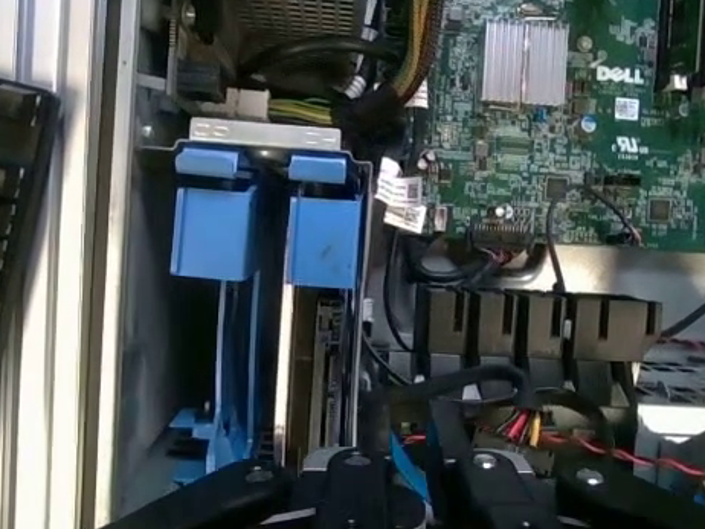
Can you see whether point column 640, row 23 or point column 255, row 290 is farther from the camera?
Point column 640, row 23.
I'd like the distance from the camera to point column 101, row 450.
About 16.8 centimetres.
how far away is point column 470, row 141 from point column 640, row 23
About 11.3 centimetres.
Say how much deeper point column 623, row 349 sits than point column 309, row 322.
About 6.2 centimetres.
